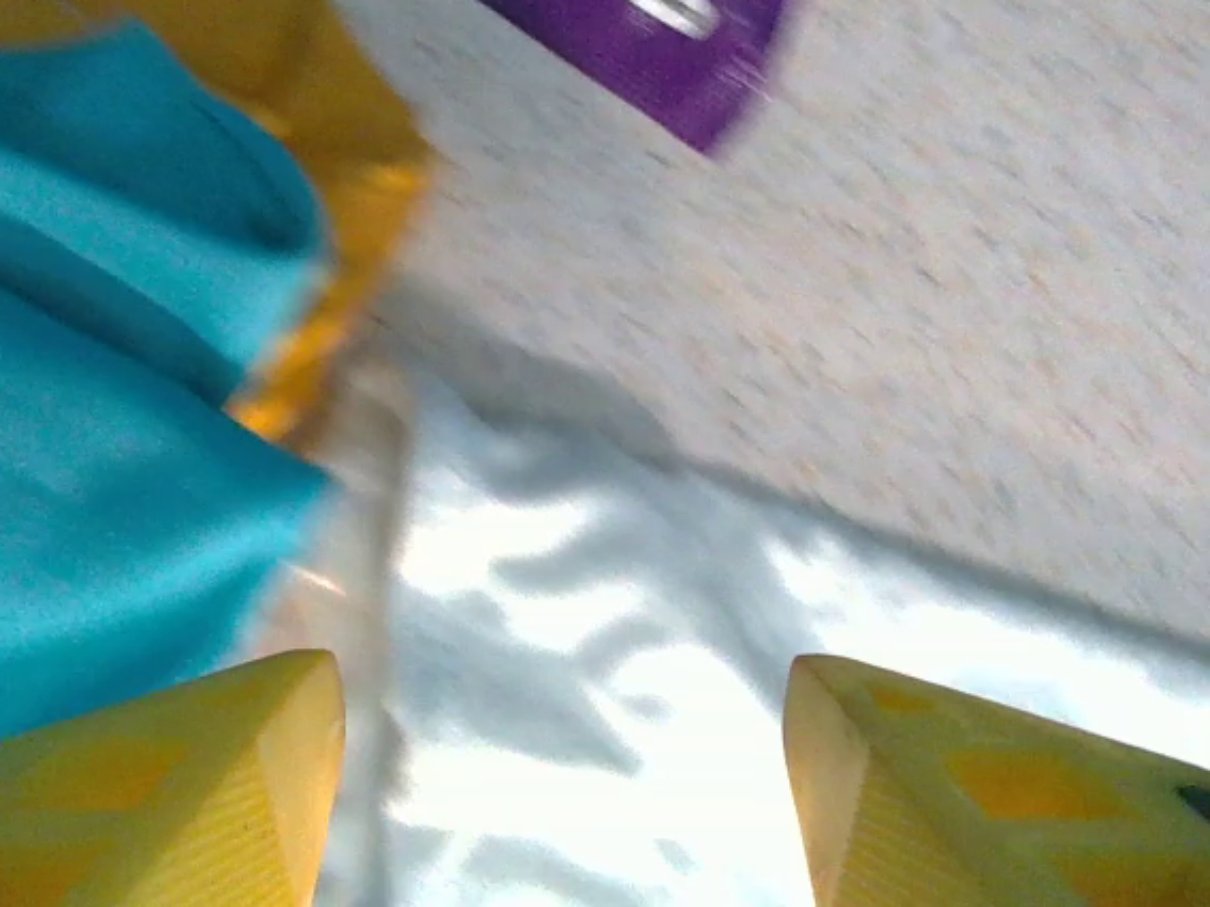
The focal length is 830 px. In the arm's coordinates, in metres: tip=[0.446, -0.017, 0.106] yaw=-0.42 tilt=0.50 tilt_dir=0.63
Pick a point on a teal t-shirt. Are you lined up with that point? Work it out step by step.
Teal t-shirt: at (41, 438)
Going straight down, the gripper lands at: (453, 532)
Error right in the image ~ -0.062 m
Error up in the image ~ 0.028 m
Image right, in the arm's axes = (cos(yaw), sin(yaw)) = (cos(-0.42), sin(-0.42)) = (0.913, -0.408)
Image up, in the arm's axes = (-sin(yaw), cos(yaw)) = (0.408, 0.913)
Move = error right * image right + error up * image up = -0.062 * (0.913, -0.408) + 0.028 * (0.408, 0.913) = (-0.045, 0.051) m
New position = tip + move = (0.446, -0.017) + (-0.045, 0.051) = (0.401, 0.034) m
Length of the move = sqrt((-0.045)**2 + 0.051**2) = 0.068 m
Lined up (within 0.02 m)? 0.068 >= 0.02, so no
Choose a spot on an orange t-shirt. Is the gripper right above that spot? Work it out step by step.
Orange t-shirt: at (327, 75)
Going straight down, the gripper lands at: (453, 532)
Error right in the image ~ -0.025 m
Error up in the image ~ 0.093 m
Image right, in the arm's axes = (cos(yaw), sin(yaw)) = (cos(-0.42), sin(-0.42)) = (0.913, -0.408)
Image up, in the arm's axes = (-sin(yaw), cos(yaw)) = (0.408, 0.913)
Move = error right * image right + error up * image up = -0.025 * (0.913, -0.408) + 0.093 * (0.408, 0.913) = (0.015, 0.095) m
New position = tip + move = (0.446, -0.017) + (0.015, 0.095) = (0.461, 0.078) m
Length of the move = sqrt(0.015**2 + 0.095**2) = 0.096 m
Lined up (within 0.02 m)? 0.096 >= 0.02, so no
